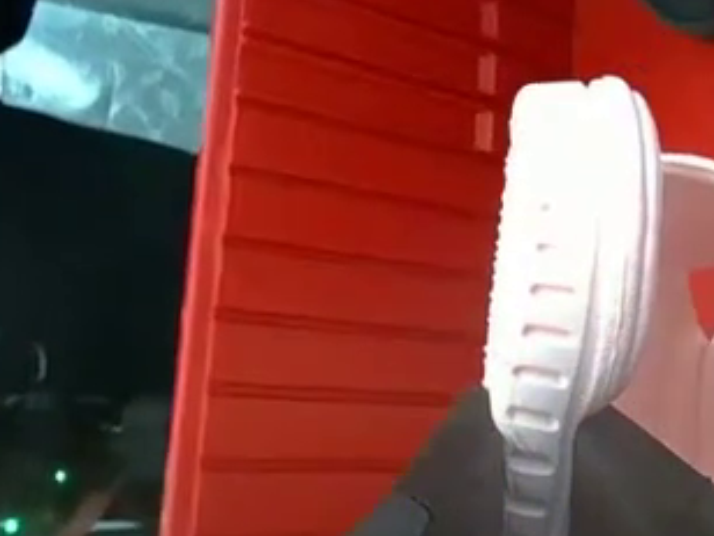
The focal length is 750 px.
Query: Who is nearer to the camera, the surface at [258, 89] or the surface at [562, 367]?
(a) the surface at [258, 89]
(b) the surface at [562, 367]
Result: b
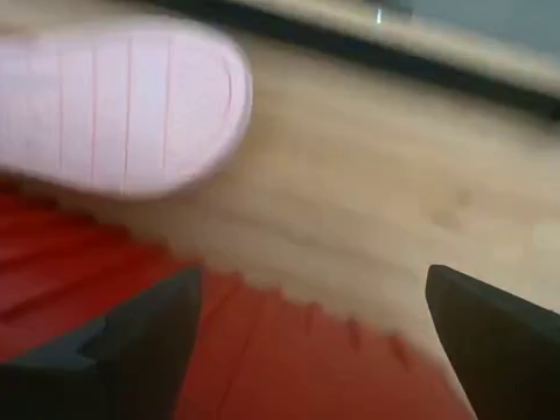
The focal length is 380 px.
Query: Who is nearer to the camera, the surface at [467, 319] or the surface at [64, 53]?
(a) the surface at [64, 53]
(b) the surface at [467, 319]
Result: b
